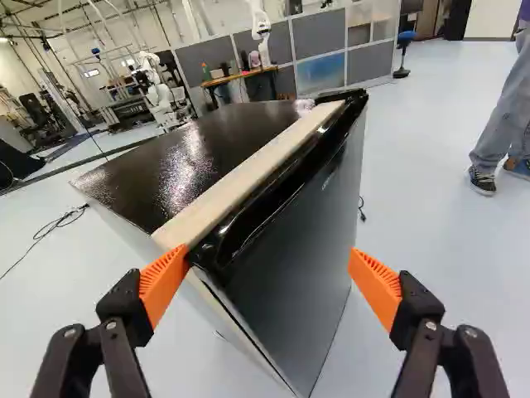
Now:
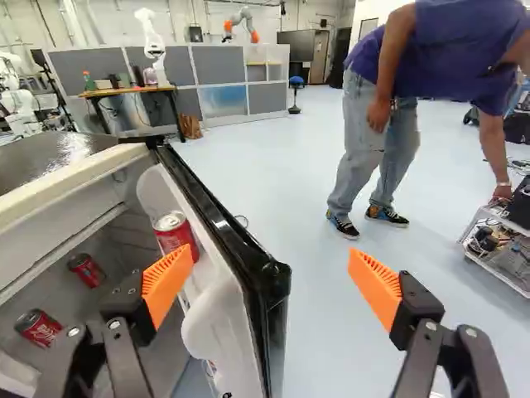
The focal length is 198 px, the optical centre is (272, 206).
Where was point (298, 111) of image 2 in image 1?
[406, 74]
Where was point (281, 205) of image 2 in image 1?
[403, 184]
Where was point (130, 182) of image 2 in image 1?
hidden
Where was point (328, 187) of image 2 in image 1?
[466, 164]
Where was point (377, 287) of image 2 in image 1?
on the gripper
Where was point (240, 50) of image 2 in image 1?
[343, 12]
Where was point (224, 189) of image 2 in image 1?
hidden
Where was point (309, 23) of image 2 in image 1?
out of view
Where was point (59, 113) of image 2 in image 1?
[186, 103]
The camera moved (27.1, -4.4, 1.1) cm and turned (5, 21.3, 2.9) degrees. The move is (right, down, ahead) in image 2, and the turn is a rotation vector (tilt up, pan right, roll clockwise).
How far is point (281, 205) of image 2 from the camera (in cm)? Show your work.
In image 1: (403, 184)
Lens distortion: small
Without the rotation = (403, 184) rotated by (-5, -21.3, -2.9) degrees = (314, 200)
Disparity in x = 314 − 281 = 33 px
Pixels from centre = 314 − 272 = 42 px
Depth = (focal length × move right − pixels from centre × move ahead) ÷ disparity = (198 × 27.1 − 42 × 1.1) ÷ 33 = (5365.8 − 46.2) ÷ 33 = 5319.6 ÷ 33 = 161.2 cm
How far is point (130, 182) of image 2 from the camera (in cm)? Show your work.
In image 1: hidden, so can't triangulate
Depth ≈ 51.8 cm
